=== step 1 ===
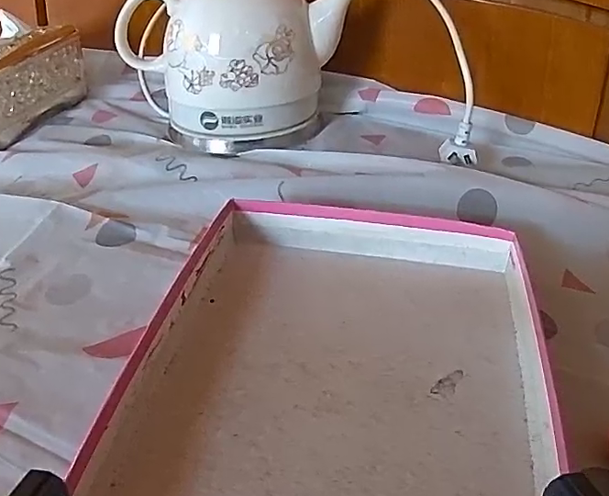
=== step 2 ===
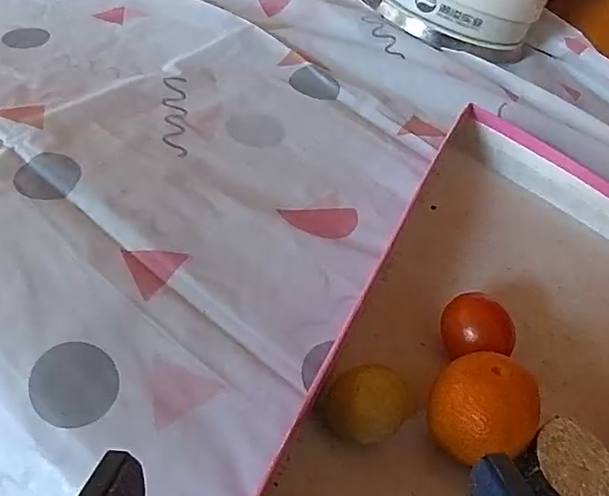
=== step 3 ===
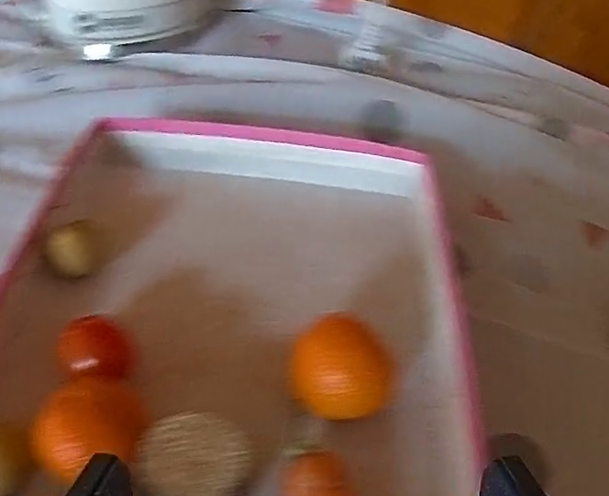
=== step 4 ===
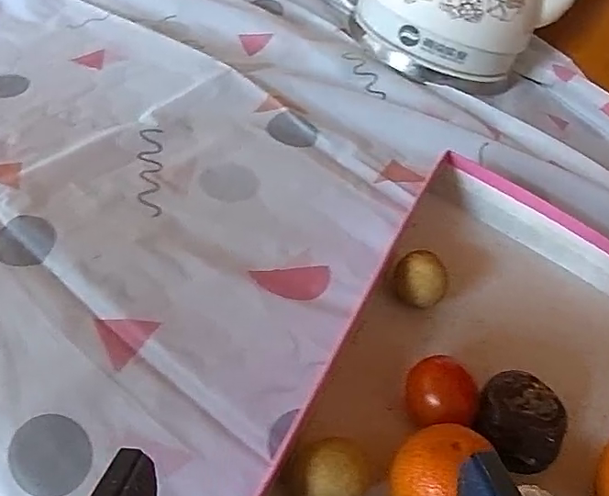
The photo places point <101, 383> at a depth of 195 mm.
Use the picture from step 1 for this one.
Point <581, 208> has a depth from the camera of 403 mm.
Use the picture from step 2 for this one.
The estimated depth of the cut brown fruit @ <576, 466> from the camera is 164 mm.
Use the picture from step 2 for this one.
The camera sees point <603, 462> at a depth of 168 mm.
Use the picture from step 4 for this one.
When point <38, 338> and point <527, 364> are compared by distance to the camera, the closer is point <38, 338>.
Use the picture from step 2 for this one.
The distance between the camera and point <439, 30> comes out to 430 mm.
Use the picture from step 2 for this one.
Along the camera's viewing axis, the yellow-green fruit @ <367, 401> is 168 mm out.
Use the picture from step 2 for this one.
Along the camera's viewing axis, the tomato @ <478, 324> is 202 mm out.
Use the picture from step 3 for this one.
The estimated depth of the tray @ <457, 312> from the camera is 227 mm.
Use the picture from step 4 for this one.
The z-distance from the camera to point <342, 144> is 338 mm.
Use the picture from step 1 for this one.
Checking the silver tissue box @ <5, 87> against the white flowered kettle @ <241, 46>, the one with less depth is the white flowered kettle.
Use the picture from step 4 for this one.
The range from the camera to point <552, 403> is 208 mm.
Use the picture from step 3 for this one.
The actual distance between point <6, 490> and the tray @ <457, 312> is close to 188 mm.
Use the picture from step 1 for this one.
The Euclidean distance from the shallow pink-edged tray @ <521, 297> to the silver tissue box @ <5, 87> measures 542 mm.
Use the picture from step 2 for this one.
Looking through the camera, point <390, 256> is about 216 mm away.
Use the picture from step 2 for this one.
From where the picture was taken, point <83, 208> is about 222 mm away.
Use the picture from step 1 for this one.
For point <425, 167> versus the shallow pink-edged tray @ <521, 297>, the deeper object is point <425, 167>.
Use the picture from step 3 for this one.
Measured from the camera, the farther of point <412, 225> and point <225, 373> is point <412, 225>.
